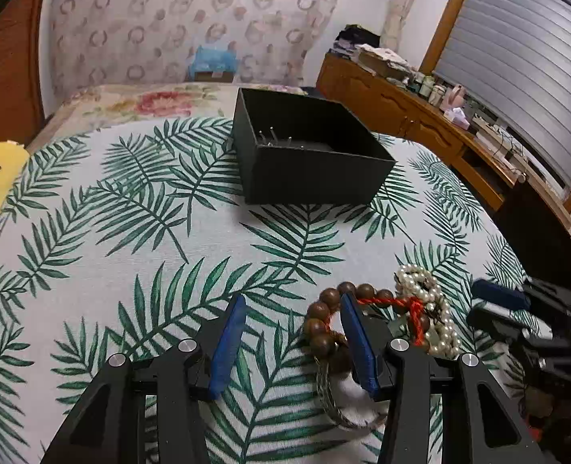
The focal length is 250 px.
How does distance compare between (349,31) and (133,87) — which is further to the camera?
(349,31)

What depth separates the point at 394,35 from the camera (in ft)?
4.687

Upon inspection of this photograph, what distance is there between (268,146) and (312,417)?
0.554 ft

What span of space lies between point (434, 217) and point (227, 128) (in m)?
0.273

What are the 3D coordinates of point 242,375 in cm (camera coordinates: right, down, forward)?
(-2.4, 7.8, 11.6)

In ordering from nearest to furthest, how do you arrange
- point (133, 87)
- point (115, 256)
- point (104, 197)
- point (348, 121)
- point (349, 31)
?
point (115, 256)
point (104, 197)
point (348, 121)
point (133, 87)
point (349, 31)

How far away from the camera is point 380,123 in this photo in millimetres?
1476

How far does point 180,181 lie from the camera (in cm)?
19.8

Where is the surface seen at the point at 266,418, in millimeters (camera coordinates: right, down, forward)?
(-11, 98, 103)

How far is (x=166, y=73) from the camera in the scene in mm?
1477

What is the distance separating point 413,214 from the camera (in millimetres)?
253

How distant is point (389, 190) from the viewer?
0.892 ft

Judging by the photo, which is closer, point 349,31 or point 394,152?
point 394,152

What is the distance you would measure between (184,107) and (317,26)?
1.537m

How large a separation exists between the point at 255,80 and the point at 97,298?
2149 millimetres

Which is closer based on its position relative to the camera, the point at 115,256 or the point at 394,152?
the point at 115,256

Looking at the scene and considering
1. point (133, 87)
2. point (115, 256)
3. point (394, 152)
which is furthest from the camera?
point (133, 87)

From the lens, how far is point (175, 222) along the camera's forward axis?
0.170m

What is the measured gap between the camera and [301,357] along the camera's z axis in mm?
131

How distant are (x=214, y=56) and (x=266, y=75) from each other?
49.0 cm

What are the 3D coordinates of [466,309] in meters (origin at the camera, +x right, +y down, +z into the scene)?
(0.174, 0.074, 0.183)

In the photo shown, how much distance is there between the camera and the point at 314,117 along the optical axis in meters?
0.272

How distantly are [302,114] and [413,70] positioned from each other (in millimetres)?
1809
